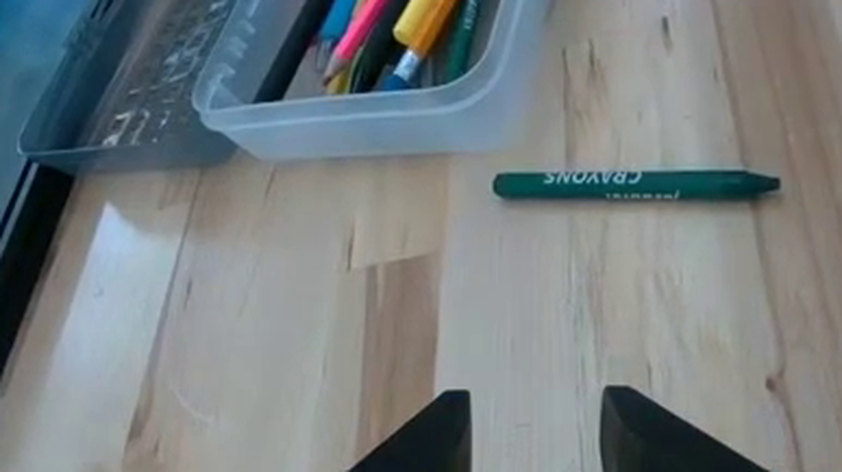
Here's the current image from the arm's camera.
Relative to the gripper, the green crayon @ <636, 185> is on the right.
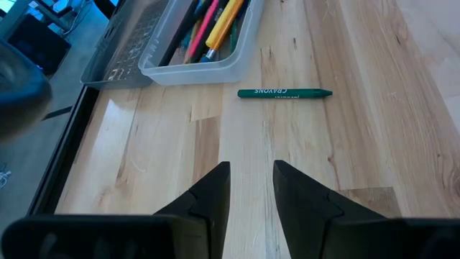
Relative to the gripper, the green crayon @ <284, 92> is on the right.
